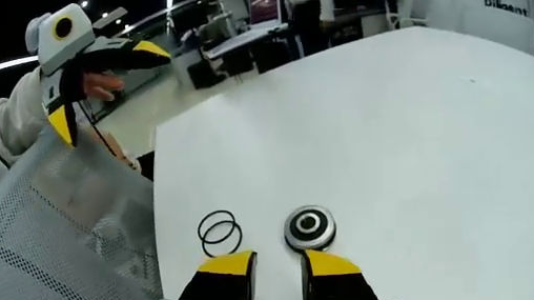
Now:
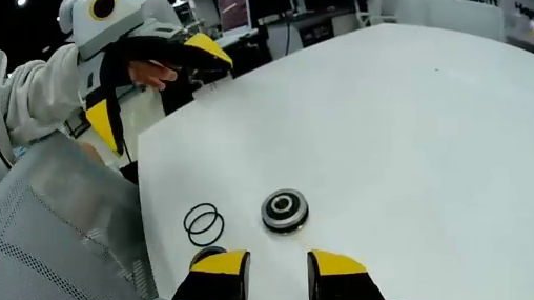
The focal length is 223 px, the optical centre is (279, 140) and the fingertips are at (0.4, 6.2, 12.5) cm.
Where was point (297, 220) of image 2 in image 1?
[324, 241]
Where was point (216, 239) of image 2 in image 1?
[232, 251]
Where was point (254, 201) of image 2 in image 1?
[275, 211]
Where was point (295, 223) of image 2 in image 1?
[322, 245]
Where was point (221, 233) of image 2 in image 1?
[238, 245]
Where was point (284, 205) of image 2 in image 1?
[310, 225]
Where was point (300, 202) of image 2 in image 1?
[327, 221]
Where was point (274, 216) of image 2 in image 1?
[299, 236]
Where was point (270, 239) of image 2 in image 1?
[290, 257]
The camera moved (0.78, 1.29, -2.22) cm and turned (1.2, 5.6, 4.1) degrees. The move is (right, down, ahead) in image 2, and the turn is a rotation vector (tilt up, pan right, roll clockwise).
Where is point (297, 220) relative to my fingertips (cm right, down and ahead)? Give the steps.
Match in image 1: (324, 241)
Lens distortion: too large to triangulate
Depth by eye ~ 17.8 cm
Right of the camera ~ 1.5 cm
Down from the camera ~ 6.7 cm
From the fingertips = (right, down, depth) - fingertips = (1.5, 6.7, 17.8) - (0.4, 6.2, 12.5) = (1.1, 0.5, 5.3) cm
Would the fingertips close on that exact spot? no
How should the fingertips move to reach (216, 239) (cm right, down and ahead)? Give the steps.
Match in image 1: (232, 251)
Lens distortion: too large to triangulate
Depth by eye ~ 19.7 cm
Right of the camera ~ -6.2 cm
Down from the camera ~ 9.8 cm
From the fingertips = (right, down, depth) - fingertips = (-6.2, 9.8, 19.7) - (0.4, 6.2, 12.5) = (-6.6, 3.6, 7.2) cm
Would the fingertips close on that exact spot? no
